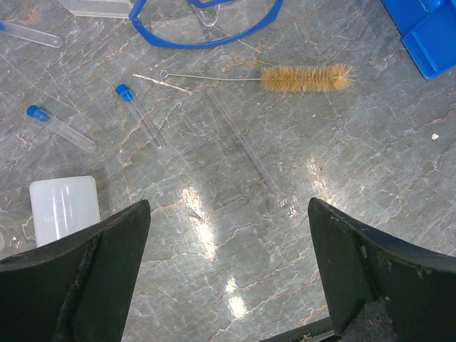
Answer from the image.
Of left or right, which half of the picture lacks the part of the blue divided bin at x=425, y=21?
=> left
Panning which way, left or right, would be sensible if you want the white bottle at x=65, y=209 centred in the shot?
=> left
